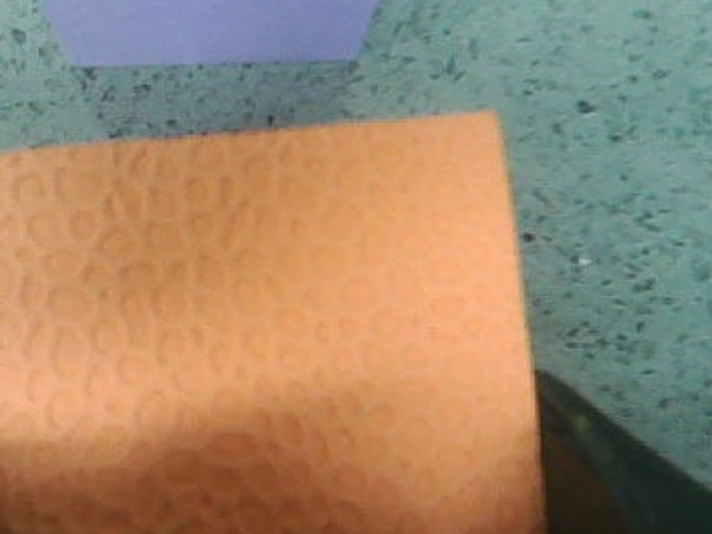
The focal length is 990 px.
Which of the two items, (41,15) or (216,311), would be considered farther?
(41,15)

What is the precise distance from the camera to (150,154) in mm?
101

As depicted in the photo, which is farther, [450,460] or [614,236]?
[614,236]

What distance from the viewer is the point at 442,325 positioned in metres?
0.10

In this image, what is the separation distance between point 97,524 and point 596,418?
0.05m

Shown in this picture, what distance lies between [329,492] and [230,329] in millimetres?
19

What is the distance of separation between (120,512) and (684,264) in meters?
0.14

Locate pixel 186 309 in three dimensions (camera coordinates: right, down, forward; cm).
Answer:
(-1.7, 0.4, 10.0)

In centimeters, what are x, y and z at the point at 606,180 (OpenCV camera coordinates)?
(4.9, -1.7, 20.3)

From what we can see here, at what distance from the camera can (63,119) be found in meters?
0.19

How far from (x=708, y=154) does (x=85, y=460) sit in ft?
0.50

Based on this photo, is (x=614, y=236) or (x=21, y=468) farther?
(x=614, y=236)

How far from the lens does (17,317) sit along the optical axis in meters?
0.10

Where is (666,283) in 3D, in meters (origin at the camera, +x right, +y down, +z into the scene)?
(0.060, 0.003, 0.201)

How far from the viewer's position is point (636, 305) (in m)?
0.20

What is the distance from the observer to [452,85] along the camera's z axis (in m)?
0.20

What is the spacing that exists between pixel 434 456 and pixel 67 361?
3.8cm

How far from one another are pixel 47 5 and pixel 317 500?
108mm

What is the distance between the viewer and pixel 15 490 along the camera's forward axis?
9.6 centimetres

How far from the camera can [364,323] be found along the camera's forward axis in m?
0.10

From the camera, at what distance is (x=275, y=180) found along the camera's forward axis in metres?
0.10
